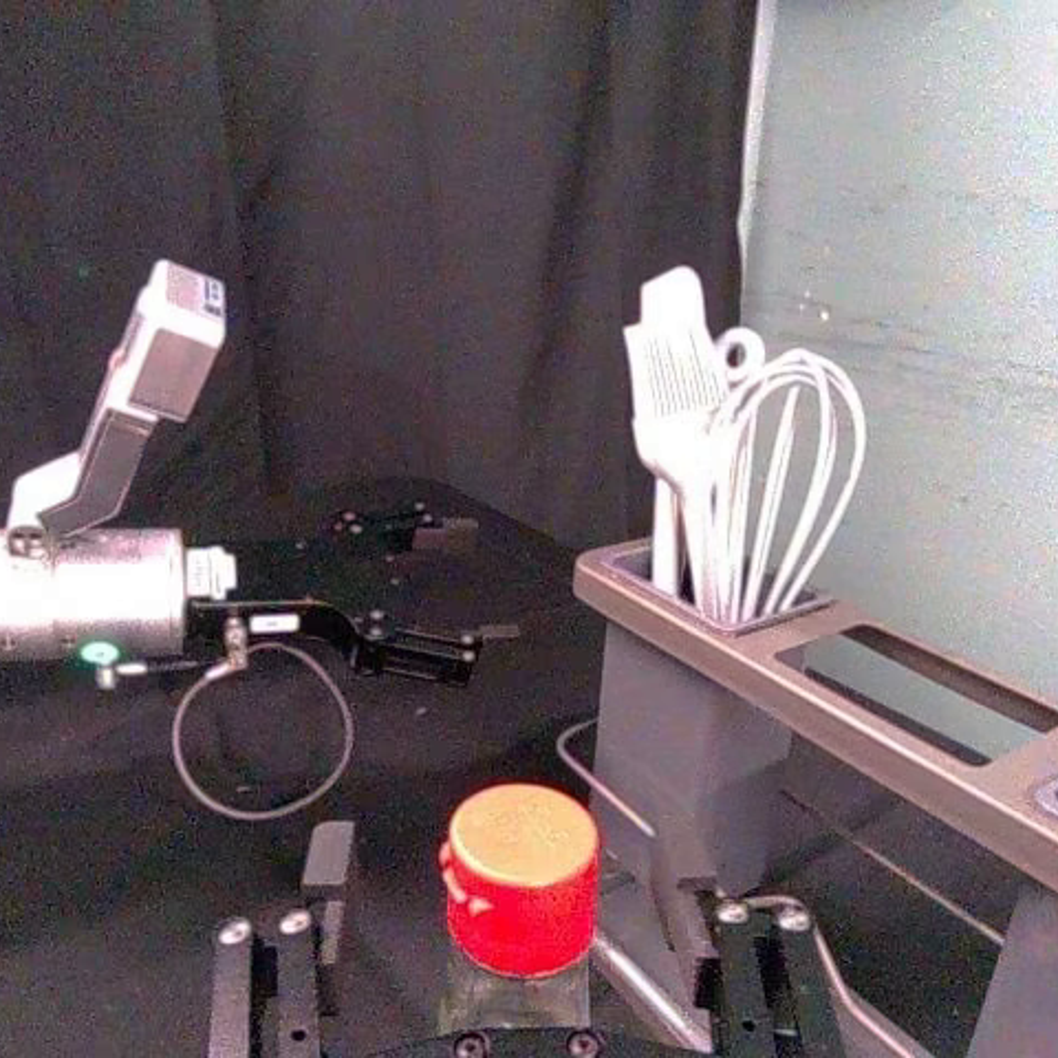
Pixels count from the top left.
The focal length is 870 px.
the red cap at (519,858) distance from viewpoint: 15.8 centimeters
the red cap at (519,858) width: 2.8 centimeters
